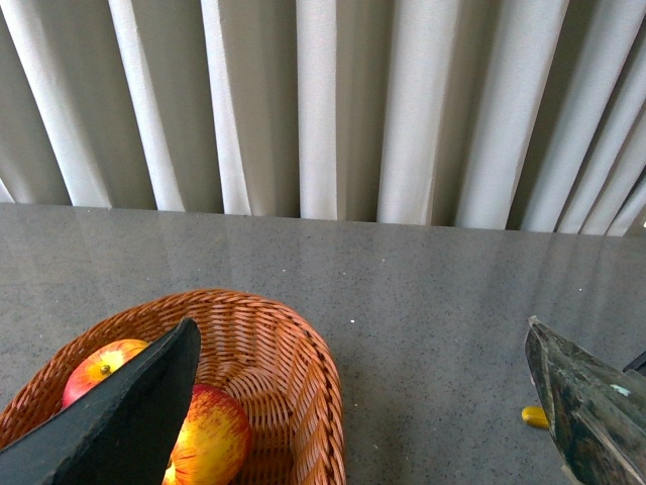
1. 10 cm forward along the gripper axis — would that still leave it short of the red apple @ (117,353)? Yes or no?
Yes.
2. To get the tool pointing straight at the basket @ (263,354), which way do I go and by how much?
Left: 6.5 cm and down: 21.2 cm.
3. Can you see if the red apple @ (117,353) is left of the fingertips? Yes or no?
Yes.
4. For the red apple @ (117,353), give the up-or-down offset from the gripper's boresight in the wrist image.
Down: 16.1 cm.
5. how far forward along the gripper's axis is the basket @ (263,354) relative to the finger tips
20.7 cm.
